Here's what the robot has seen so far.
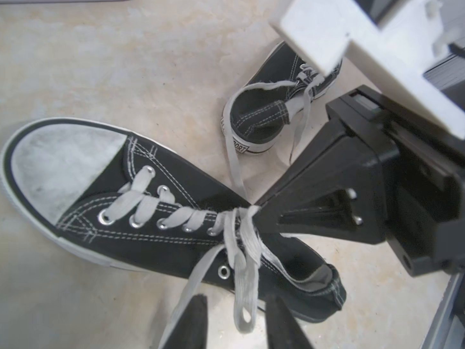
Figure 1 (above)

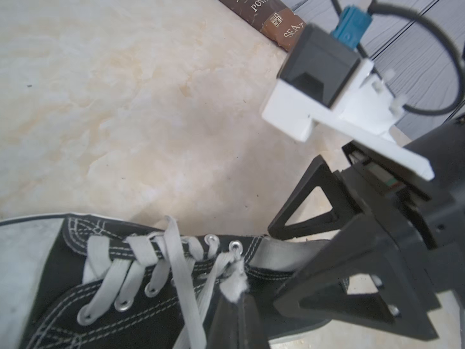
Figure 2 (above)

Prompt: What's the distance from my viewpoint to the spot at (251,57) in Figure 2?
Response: About 0.360 m

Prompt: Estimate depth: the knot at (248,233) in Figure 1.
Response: About 0.137 m

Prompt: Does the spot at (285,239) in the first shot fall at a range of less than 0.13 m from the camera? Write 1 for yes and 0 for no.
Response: 0

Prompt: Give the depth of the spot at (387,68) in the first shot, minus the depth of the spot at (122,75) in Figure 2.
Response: -0.154 m

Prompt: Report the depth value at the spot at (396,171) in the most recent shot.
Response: About 0.108 m

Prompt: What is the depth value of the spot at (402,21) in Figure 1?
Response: About 0.074 m

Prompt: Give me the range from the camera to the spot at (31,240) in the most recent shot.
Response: About 0.138 m

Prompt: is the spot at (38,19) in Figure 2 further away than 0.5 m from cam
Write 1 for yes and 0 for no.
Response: 0

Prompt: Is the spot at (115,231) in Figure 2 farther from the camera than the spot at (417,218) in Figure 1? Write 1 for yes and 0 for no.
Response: 1

